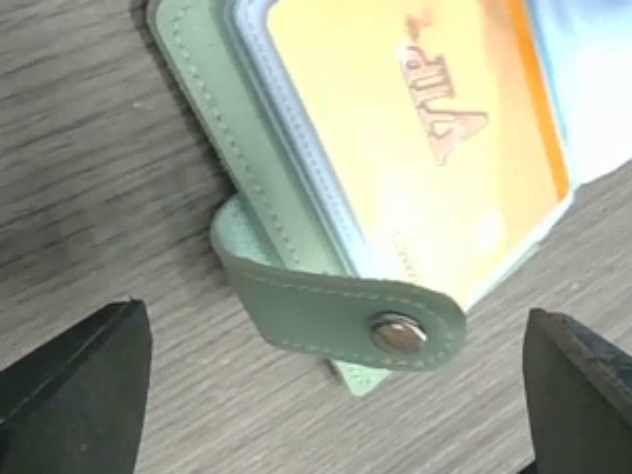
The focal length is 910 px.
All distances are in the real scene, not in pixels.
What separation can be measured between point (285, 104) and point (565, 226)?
111 mm

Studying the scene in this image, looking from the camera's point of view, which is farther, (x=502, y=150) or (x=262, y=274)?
(x=502, y=150)

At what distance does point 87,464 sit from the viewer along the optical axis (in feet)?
0.383

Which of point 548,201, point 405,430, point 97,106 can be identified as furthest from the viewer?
point 405,430

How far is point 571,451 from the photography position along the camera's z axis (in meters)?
0.117

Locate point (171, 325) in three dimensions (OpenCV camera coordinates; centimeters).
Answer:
(-2.7, 1.6, 17.1)

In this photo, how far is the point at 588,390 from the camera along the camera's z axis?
0.109 metres

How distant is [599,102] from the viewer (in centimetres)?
21.0

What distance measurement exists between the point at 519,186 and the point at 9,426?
134 mm

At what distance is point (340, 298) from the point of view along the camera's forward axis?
0.145m

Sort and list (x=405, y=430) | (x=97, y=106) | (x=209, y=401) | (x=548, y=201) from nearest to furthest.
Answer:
(x=97, y=106) → (x=209, y=401) → (x=548, y=201) → (x=405, y=430)

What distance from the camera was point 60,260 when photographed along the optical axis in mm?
151

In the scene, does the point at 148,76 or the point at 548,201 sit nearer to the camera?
the point at 148,76

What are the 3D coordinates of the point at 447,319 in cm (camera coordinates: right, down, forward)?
(2.0, 1.2, 13.7)

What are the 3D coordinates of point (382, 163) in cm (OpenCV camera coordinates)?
(1.3, -1.4, 17.3)

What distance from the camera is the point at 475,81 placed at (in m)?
0.180

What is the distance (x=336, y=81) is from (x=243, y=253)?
36 millimetres

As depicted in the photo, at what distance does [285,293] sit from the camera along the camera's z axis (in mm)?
152

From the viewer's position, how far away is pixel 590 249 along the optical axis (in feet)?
0.816

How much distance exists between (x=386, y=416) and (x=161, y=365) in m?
0.070

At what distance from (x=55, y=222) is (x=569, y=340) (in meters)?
0.082

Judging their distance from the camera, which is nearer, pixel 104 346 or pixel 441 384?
pixel 104 346

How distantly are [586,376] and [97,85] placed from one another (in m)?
0.085
